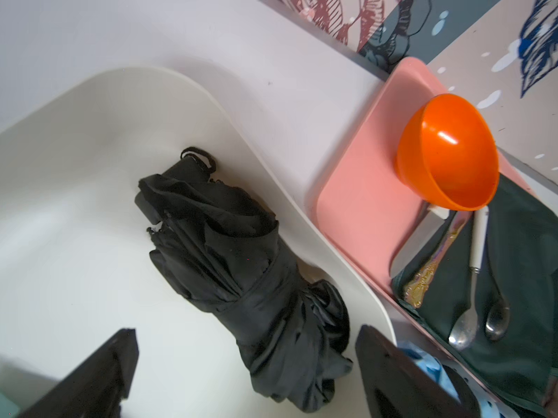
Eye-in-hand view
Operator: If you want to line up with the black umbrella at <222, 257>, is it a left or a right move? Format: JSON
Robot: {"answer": "left"}
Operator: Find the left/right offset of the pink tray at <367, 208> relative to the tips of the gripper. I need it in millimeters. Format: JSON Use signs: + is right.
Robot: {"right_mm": 131}
